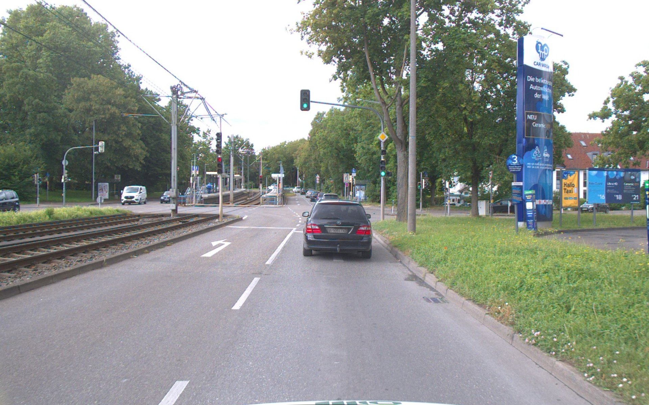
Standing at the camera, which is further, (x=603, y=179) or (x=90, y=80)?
(x=90, y=80)

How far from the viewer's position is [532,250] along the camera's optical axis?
10.7 metres

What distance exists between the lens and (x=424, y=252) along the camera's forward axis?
12902mm

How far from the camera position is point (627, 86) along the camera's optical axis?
102 ft

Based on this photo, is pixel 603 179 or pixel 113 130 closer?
pixel 603 179

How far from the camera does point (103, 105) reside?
76.0 meters

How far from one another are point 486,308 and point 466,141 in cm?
2208

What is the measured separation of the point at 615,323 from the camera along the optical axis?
5.30 m

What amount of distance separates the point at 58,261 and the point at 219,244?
19.1 ft

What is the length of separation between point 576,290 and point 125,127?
2935 inches

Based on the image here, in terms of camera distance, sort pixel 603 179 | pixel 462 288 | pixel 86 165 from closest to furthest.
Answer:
pixel 462 288 < pixel 603 179 < pixel 86 165

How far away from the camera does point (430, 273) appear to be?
1060 cm

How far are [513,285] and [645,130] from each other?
28.8 metres

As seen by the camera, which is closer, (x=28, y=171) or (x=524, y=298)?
(x=524, y=298)

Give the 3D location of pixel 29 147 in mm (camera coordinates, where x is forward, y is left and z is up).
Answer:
(61467, 33762, 5576)

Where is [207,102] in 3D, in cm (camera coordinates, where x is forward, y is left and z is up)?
(3619, 813, 614)

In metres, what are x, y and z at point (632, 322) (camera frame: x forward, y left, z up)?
(5.14, -2.85, -1.10)

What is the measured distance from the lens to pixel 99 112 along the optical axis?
233ft

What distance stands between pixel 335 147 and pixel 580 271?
2743 inches

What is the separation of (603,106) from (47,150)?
62254 millimetres

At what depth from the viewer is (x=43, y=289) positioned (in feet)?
28.1

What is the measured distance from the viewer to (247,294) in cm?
870

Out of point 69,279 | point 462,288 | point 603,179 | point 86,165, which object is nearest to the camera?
point 462,288
